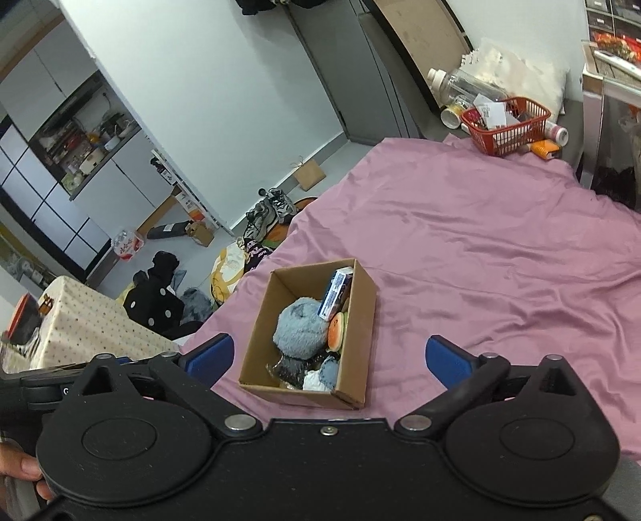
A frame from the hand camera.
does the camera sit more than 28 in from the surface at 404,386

No

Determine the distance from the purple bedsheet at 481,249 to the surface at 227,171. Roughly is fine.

52 in

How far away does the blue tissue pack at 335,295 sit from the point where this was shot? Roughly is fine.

16 in

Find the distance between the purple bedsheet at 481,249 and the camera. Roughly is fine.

17 in

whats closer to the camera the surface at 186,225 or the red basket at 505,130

The red basket at 505,130

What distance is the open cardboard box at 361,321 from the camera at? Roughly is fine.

16 in

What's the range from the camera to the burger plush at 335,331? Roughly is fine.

15 in

